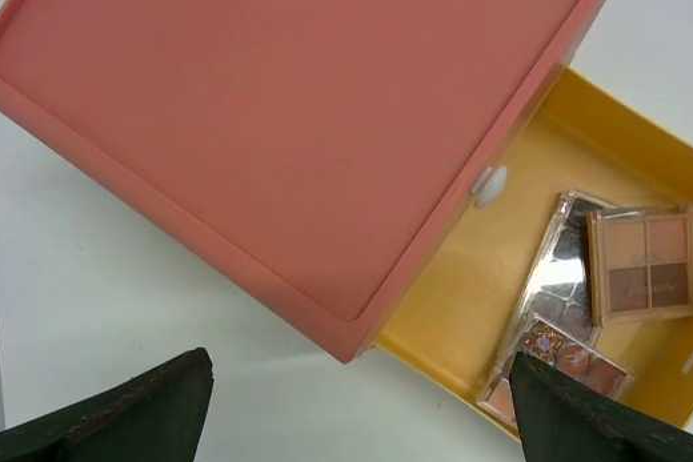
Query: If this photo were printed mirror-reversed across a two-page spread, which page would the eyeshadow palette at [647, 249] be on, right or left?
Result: left
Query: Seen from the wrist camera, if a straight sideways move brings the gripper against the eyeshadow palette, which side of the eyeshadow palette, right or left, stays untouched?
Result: right
